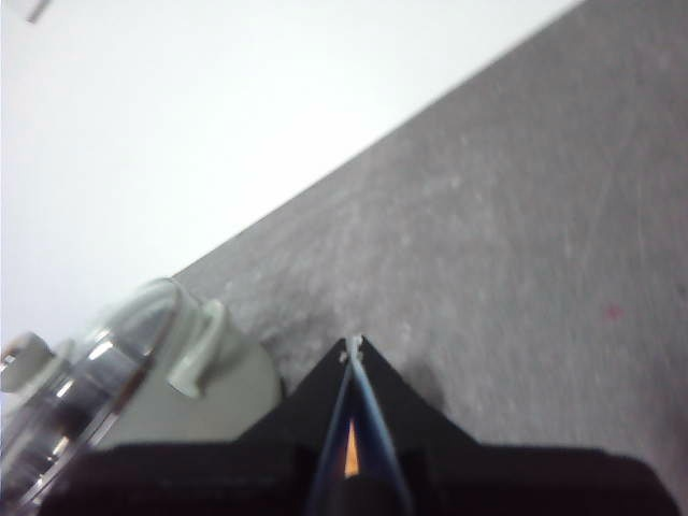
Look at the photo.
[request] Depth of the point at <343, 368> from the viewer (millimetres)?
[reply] around 107 millimetres
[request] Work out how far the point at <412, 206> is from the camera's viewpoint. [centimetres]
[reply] around 55.2 centimetres
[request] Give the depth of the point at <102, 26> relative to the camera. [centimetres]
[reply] around 74.2 centimetres
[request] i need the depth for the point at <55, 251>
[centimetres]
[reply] around 103.9 centimetres
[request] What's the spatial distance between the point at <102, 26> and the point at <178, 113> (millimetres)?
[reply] around 162 millimetres
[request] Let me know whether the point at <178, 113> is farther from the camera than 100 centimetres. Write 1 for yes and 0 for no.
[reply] 0
